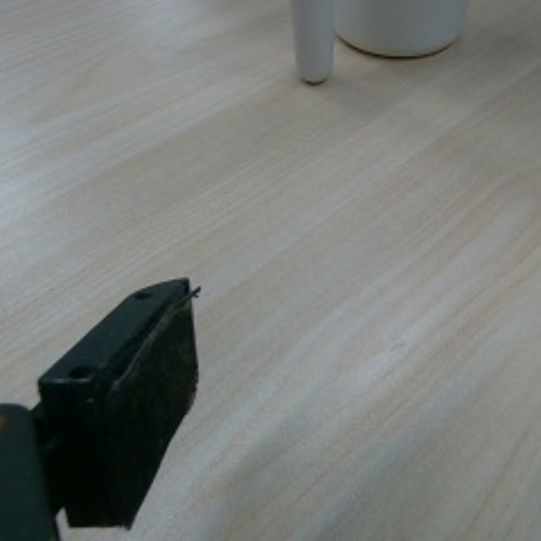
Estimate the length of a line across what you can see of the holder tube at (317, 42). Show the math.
Actual size ≈ 1.6 cm
Opposite edges: (296, 42), (332, 42)
Apparent size = 332 - 296 = 36 px
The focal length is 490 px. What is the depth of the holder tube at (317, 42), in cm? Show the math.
Depth = focal length · actual size / apparent size = 490 · 1.6 / 36 = 21.8 cm
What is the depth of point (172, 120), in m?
0.212
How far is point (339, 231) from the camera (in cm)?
17.3
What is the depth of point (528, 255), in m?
0.167
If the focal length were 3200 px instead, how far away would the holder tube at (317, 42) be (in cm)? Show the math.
Depth = focal length · actual size / apparent size = 3200 · 1.6 / 36 = 142.2 cm
